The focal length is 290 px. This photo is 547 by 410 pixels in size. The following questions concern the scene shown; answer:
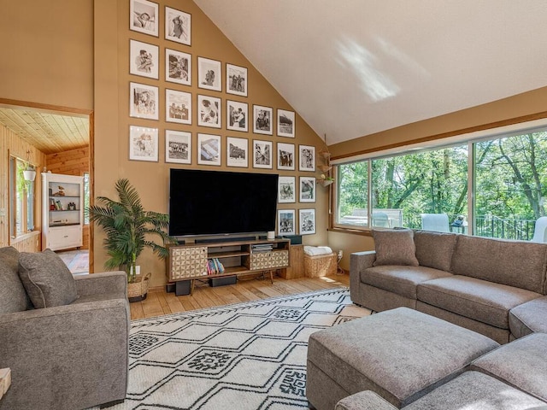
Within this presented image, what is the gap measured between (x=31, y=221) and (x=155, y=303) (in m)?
5.31

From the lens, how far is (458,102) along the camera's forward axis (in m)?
3.28

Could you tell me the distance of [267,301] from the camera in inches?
137

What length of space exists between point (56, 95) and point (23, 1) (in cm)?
101

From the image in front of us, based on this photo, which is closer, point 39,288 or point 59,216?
point 39,288

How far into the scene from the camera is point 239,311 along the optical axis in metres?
3.13

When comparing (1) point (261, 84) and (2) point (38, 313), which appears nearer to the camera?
(2) point (38, 313)

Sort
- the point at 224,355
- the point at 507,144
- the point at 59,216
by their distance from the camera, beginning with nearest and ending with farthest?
the point at 224,355
the point at 507,144
the point at 59,216

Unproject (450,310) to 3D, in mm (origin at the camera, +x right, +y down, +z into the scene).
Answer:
(1478, 880, 2434)

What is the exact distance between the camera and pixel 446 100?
3324 mm

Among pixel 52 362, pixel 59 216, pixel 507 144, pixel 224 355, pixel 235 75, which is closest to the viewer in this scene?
pixel 52 362

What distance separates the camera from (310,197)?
5113 millimetres

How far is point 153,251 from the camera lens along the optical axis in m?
3.79

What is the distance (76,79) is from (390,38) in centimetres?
354

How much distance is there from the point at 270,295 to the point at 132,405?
2148 mm

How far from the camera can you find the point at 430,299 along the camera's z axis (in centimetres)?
258

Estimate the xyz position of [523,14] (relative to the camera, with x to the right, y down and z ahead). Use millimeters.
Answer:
(1970, -1505, 2301)

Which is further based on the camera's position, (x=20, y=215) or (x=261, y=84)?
(x=20, y=215)

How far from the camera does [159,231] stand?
11.9 feet

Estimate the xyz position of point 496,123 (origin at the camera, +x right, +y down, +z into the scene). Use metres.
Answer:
(2.32, -0.85, 3.04)

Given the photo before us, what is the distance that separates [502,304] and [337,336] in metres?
1.43

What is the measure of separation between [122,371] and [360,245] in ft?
12.2

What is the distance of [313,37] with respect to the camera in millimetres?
3553
